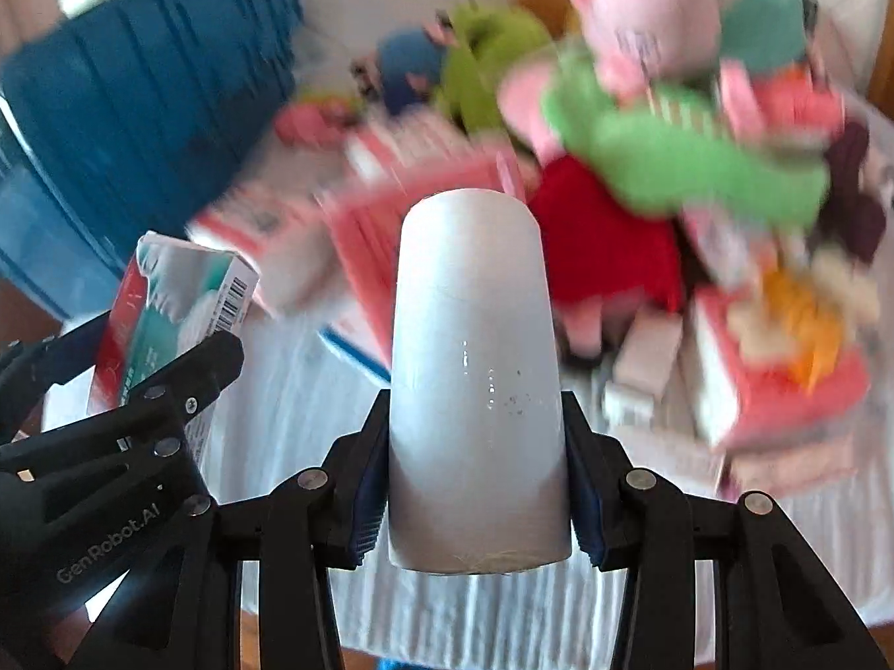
Suppose the wrist-camera picture is spun 180 degrees. Of the white cylindrical bottle at (476,373) or the red plush, which ends up closer to the image's top?

The white cylindrical bottle

If a photographer sorted just the white cylindrical bottle at (476,373) and the red plush into near and far layers, would the red plush go in the background or the foreground?

The background

Does the red plush lie within pixel columns 0 to width / 2?

No

Scanning the photo from top to bottom, which of the red plush or the white cylindrical bottle at (476,373) would you reach first?

The red plush

